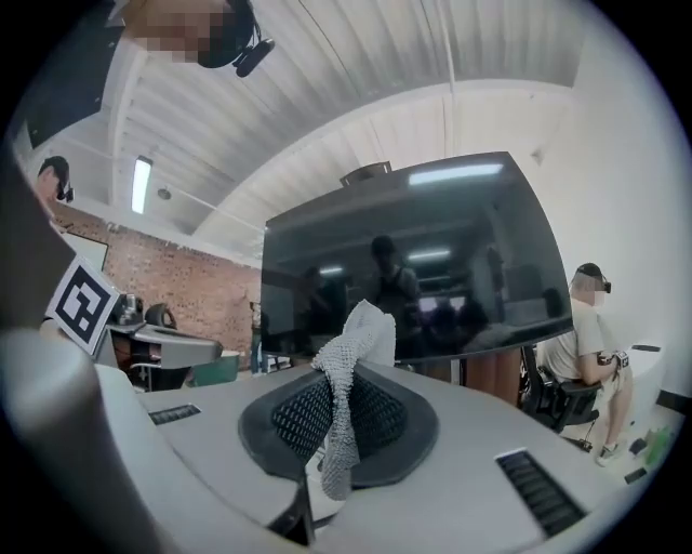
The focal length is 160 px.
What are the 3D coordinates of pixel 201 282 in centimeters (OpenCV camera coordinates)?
(-307.5, 17.3, 280.3)

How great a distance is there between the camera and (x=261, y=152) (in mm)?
1542

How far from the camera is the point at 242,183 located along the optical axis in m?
1.851

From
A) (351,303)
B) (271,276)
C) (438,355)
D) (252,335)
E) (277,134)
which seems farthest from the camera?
(252,335)

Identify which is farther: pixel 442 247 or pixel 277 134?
pixel 277 134

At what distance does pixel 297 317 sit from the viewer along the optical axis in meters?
0.699

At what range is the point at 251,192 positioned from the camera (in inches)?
83.21

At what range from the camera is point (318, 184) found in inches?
85.51

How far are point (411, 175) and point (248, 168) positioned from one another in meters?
2.134

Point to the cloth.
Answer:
(346, 391)

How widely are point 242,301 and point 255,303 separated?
0.396 metres

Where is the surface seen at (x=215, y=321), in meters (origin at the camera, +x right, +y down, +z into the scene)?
(-2.838, 1.025, 2.924)

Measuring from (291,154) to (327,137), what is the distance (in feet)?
1.457

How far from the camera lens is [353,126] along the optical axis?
136.8cm

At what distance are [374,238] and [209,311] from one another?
12.716ft

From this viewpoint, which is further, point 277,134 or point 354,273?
point 277,134

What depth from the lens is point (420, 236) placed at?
1.825ft

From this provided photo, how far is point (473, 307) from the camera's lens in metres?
0.438
